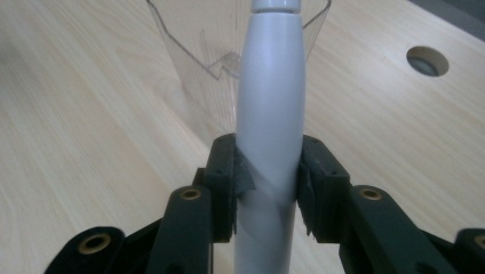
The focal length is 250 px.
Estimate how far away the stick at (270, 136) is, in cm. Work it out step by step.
Actual span ≈ 2.4 cm
Edge pixels: (236, 135), (302, 138)
Span in pixels = √((302 − 236)² + (138 − 135)²) = 66 px
Distance from the camera = focal length × actual span ÷ span in pixels = 250 × 2.4 ÷ 66 = 9.1 cm
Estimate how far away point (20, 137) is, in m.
0.248
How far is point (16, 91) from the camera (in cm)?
27.1
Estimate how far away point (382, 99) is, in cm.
27.6
